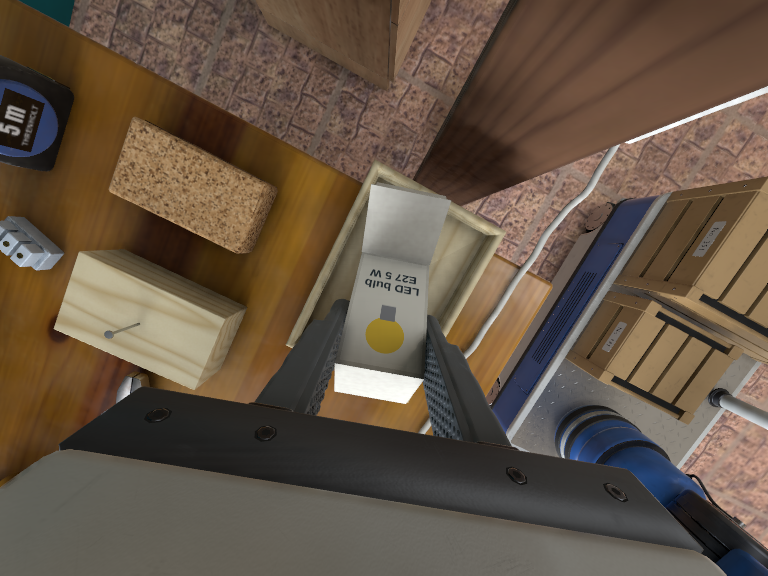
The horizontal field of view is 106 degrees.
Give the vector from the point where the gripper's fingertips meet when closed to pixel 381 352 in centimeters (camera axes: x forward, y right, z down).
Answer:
(-4.4, -0.1, 1.1)

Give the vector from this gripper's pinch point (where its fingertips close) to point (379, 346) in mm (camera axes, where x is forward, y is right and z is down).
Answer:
(-42, -2, 9)

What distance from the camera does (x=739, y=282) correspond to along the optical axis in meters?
0.594

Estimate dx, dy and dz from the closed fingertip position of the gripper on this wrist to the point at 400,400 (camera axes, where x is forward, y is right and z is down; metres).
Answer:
(-0.015, 0.011, 0.050)

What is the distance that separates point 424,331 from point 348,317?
4.7 cm

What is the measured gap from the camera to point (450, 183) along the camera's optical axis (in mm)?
422

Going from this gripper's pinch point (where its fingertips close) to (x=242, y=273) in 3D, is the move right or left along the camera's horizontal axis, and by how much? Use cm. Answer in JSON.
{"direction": "left", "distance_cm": 13.0}

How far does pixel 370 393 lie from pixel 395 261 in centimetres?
9.1

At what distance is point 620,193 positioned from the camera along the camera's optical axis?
100.3cm

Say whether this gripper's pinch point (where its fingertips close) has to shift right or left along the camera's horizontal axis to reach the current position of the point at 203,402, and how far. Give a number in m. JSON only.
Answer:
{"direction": "left", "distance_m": 0.044}

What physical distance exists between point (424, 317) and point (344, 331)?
51 mm

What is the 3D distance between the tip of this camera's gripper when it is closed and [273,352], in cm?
13.5

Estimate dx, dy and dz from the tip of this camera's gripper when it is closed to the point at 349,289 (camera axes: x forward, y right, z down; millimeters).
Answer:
(57, -31, -23)

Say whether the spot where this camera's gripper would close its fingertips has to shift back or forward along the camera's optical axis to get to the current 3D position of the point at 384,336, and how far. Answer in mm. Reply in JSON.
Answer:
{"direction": "back", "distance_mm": 38}

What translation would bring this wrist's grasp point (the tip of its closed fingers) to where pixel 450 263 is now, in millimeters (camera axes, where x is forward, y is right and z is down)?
(53, 60, -47)

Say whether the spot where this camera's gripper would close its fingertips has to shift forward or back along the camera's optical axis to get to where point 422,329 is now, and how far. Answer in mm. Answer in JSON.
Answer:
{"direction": "back", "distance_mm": 32}

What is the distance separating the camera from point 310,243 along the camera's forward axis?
262 mm

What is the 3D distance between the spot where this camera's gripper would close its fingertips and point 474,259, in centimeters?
10.7

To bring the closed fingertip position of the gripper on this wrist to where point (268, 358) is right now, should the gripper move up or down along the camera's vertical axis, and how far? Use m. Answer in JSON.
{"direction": "down", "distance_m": 0.044}

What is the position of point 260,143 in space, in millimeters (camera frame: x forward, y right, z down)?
(247, -106, -124)
